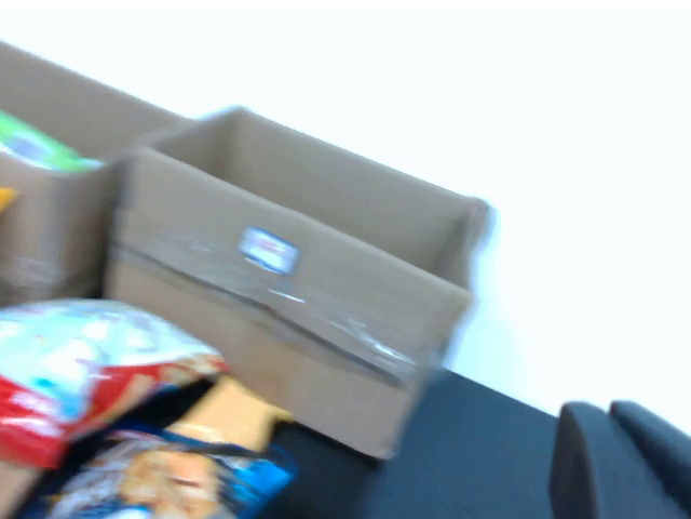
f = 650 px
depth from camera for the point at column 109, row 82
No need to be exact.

0.71 m

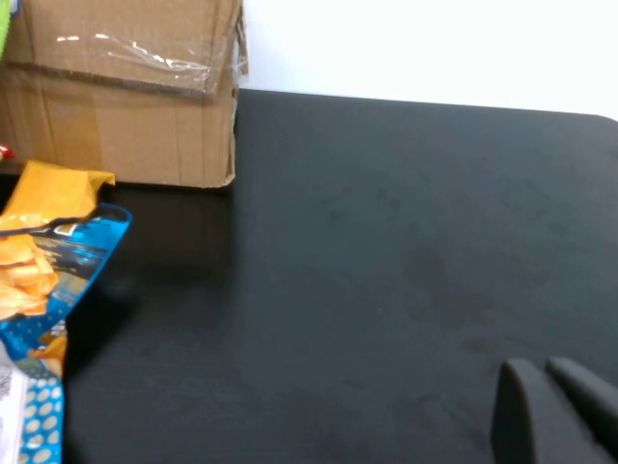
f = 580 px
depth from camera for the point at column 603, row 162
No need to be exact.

0.60 m

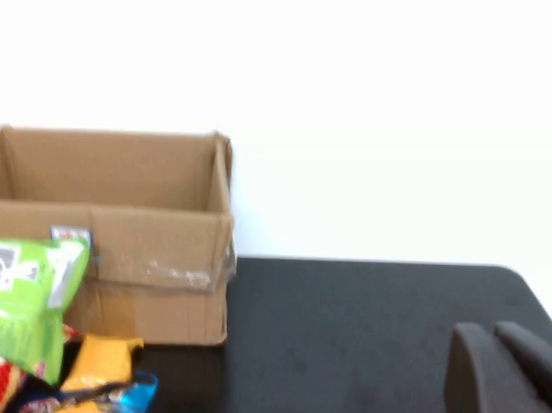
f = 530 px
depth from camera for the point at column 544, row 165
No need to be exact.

0.73 m

